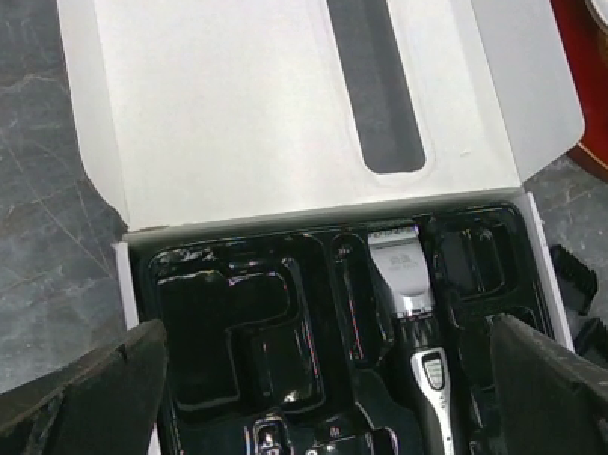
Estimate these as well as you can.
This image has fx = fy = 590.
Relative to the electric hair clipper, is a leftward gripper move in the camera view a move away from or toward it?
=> Away from.
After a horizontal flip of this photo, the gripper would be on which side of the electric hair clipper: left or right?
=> Right.
